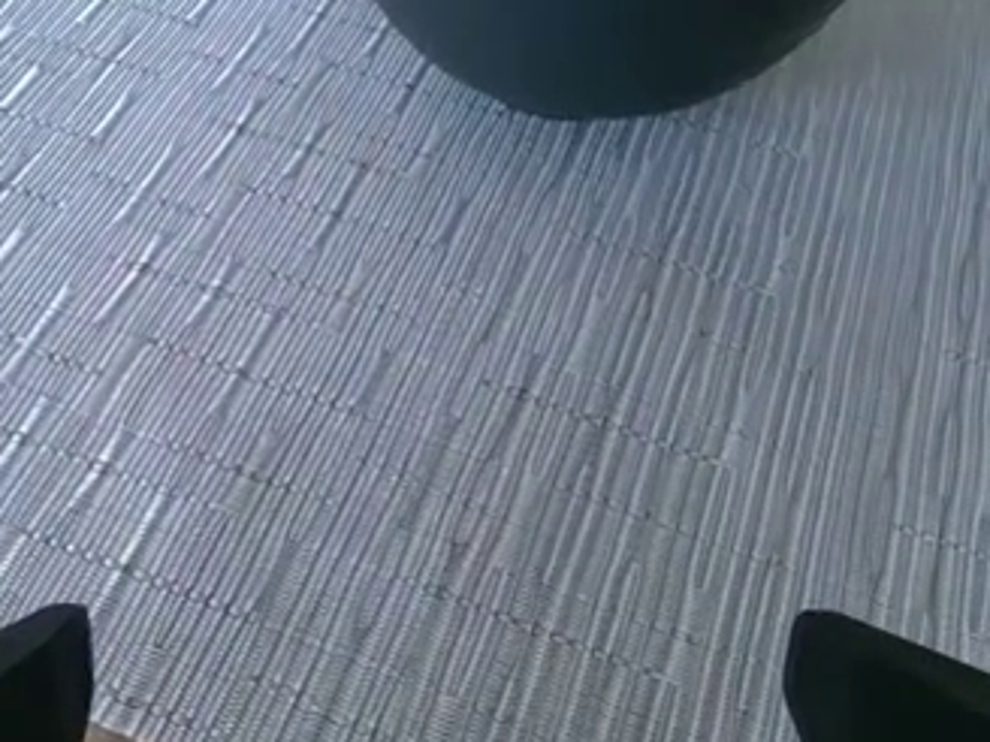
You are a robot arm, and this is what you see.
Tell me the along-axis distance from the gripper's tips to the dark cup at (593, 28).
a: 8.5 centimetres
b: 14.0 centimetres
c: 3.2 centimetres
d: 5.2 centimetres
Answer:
b
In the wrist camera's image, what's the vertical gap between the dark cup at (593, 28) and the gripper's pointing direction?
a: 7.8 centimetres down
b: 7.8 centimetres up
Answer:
b
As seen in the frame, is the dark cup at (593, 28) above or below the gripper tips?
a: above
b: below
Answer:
a
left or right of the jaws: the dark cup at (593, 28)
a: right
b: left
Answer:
a
